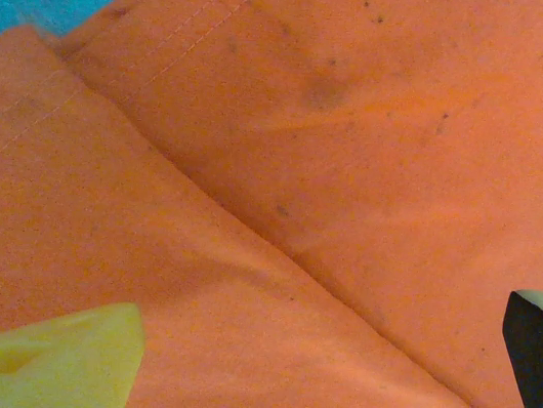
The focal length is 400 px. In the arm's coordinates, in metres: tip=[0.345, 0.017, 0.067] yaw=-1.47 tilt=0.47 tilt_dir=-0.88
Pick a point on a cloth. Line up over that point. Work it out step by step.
Cloth: at (352, 121)
Where the gripper would land: (262, 232)
Error right in the image ≈ 0.036 m
Error up in the image ≈ 0.038 m
Image right, in the arm's axes = (cos(yaw), sin(yaw)) = (cos(-1.47), sin(-1.47)) = (0.101, -0.995)
Image up, in the arm's axes = (-sin(yaw), cos(yaw)) = (0.995, 0.101)
Move = error right * image right + error up * image up = 0.036 * (0.101, -0.995) + 0.038 * (0.995, 0.101) = (0.041, -0.032) m
Goal = tip + move = (0.345, 0.017) + (0.041, -0.032) = (0.386, -0.015) m
Distance to move = sqrt(0.041^2 + (-0.032)^2) = 0.052 m
Lined up before moving (within 0.02 m)? 0.052 >= 0.02, so no
